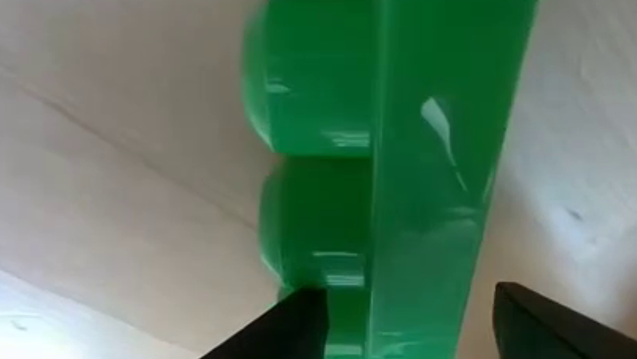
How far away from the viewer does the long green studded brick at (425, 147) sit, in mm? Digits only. 79
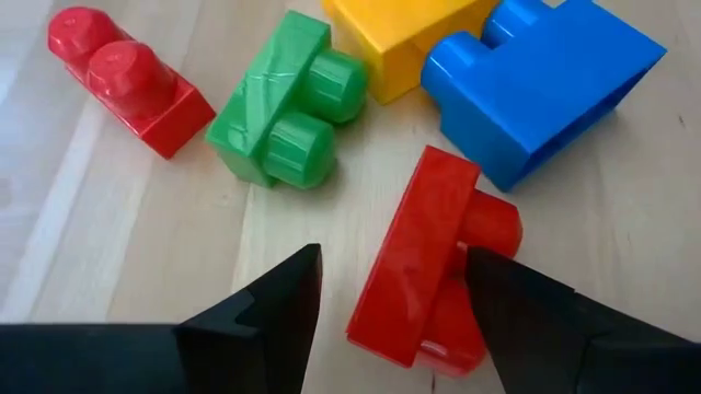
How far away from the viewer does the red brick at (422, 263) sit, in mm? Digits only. 93
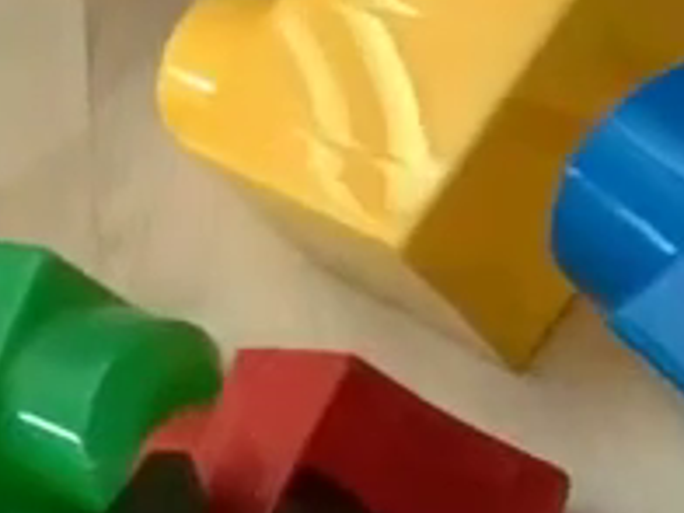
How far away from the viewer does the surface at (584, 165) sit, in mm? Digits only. 111
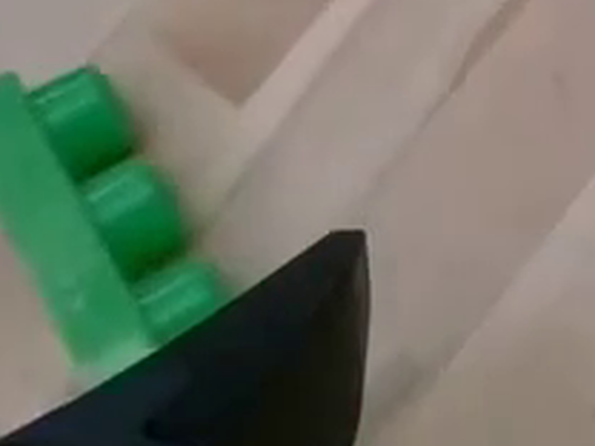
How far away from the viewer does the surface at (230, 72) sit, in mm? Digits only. 281
